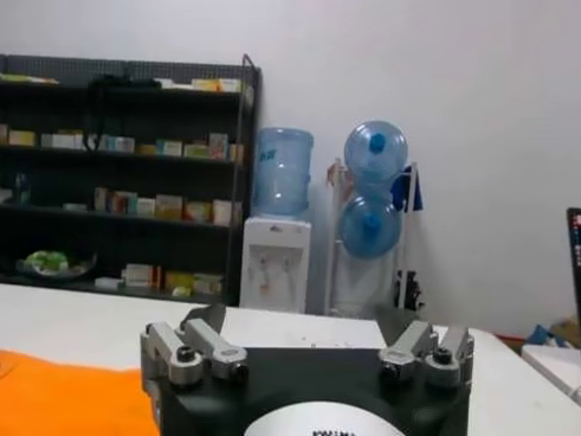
the shirt at (30, 397)–the spot at (543, 352) distance (metres) = 0.74
closer one (the spot at (543, 352), the shirt at (30, 397)) = shirt at (30, 397)
more remote of the spot at (398, 224) and the spot at (213, 204) = spot at (213, 204)
the spot at (310, 220) depth value (metres) = 2.07
